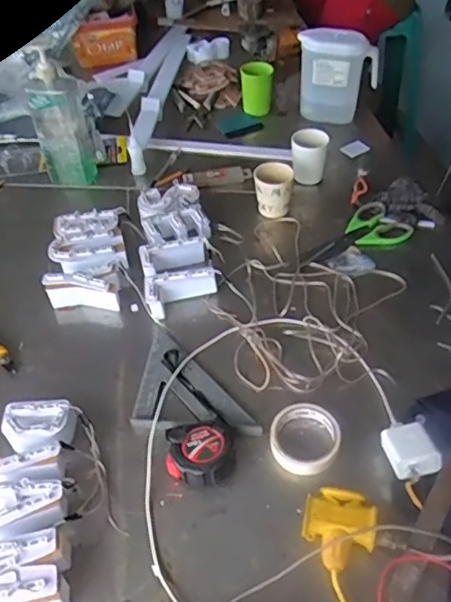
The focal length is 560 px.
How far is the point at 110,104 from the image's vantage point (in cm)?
142.9

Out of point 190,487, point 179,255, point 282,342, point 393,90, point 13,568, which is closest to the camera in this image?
point 13,568

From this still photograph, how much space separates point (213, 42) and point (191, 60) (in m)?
0.113

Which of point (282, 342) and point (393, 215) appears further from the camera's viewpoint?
point (393, 215)

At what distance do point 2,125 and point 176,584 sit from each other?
113.5cm

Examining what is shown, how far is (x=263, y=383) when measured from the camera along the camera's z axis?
821 millimetres

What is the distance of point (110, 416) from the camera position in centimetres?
79.6

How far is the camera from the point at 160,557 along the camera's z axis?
2.189 feet

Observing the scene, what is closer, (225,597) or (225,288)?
(225,597)

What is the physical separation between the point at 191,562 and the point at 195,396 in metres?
0.219

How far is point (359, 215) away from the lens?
1.101 m

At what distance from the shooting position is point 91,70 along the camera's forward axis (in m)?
1.651

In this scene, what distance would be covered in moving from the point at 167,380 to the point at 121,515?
0.201 meters

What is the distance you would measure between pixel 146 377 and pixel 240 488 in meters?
0.215

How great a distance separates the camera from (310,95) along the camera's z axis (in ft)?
4.556

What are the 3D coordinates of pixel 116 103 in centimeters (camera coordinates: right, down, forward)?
(-27.7, -50.2, 143.4)

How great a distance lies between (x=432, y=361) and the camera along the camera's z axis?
0.836 metres

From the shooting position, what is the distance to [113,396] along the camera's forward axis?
2.676ft

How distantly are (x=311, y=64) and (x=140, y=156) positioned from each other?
0.473m

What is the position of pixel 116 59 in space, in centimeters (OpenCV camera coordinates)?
(-32.3, -71.5, 166.8)

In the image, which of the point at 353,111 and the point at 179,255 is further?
the point at 353,111

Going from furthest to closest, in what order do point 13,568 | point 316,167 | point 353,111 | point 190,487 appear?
point 353,111
point 316,167
point 190,487
point 13,568

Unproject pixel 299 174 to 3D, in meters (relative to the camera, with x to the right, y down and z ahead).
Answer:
(0.155, -0.262, 1.164)
